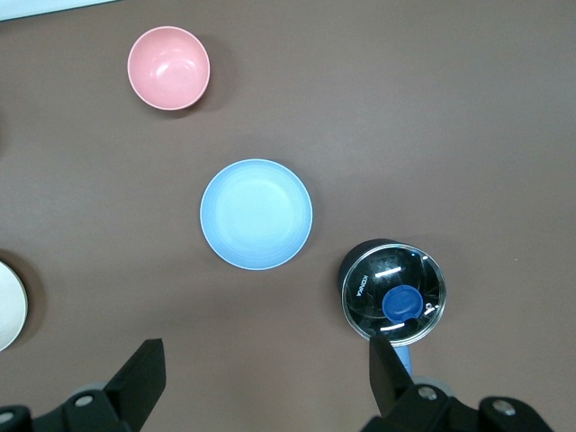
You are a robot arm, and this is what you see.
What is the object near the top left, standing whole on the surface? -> It is a pink bowl.
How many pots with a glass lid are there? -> There is one pot with a glass lid.
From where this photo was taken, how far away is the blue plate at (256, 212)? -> About 63.9 centimeters from the camera.
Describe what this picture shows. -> A robot gripper's dark fingers reach in over a grey-brown surface holding a pink bowl, a light blue plate, a lidded pot with a blue knob, and a white round item partly in view at the left edge.
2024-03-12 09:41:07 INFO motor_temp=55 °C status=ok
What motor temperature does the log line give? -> 55 °C
